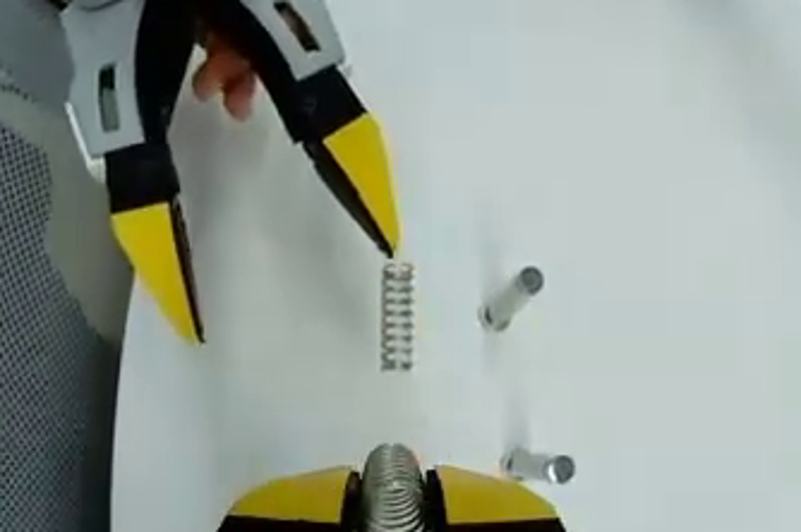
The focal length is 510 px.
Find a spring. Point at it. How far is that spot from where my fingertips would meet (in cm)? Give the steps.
Where the fingertips would meet: pixel (387, 483), depth ≈ 12.5 cm
Spring: pixel (394, 271), depth ≈ 25.4 cm
Ahead = object depth - fingertip depth = 25.4 - 12.5 = 12.9 cm
Right of the fingertips ≈ 0.7 cm
Down from the fingertips ≈ -5.2 cm
Distance = √(ahead² + right² + down²) = √(12.9² + 0.7² + (-5.2)²) = 13.9 cm
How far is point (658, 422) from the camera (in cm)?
22.7
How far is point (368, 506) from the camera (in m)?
0.10
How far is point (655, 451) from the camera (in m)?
0.22
